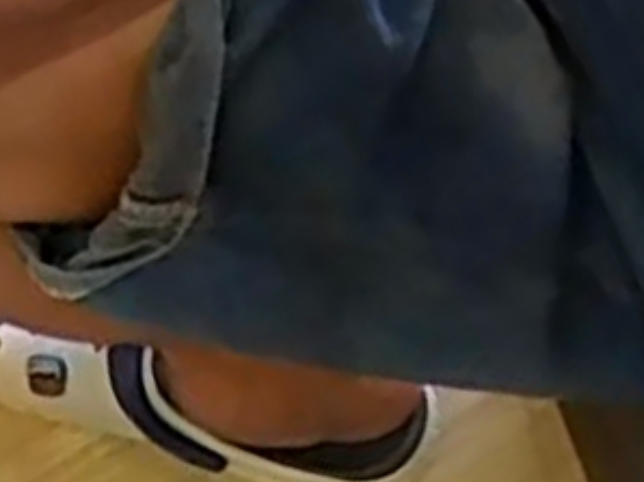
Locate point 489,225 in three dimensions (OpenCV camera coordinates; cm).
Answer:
(5.6, -0.5, 48.4)

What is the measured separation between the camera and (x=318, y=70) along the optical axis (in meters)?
0.417

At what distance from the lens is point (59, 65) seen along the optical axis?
389mm

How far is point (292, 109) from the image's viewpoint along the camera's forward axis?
42.2 centimetres

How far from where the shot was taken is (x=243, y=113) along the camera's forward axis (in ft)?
1.358

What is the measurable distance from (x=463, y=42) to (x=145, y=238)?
11.4cm

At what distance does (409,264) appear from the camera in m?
0.495

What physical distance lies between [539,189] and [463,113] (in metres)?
0.036

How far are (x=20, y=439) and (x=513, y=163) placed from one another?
0.392m

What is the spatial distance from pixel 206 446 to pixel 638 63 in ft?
1.136

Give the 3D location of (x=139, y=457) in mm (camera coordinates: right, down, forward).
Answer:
(-96, 114, 761)

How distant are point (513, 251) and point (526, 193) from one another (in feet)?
0.082

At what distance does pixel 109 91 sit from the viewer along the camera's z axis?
401 millimetres

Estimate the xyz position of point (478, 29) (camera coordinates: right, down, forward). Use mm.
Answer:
(47, -64, 438)

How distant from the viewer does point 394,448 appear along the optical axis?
0.720 metres

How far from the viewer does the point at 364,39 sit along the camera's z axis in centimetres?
41.7

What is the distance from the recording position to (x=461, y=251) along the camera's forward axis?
1.613 feet
